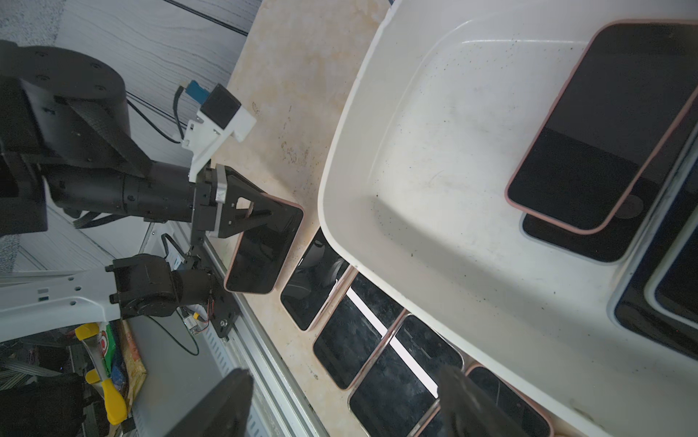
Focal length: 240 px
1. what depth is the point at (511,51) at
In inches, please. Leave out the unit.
10
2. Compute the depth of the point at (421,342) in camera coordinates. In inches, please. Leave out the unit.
10
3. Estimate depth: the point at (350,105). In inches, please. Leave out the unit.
10
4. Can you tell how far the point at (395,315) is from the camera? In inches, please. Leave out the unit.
11
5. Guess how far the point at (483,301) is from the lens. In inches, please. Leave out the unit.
9
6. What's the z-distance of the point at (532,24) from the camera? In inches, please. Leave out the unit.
9
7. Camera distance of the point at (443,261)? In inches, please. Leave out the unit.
10
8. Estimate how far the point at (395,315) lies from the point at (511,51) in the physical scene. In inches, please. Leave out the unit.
11
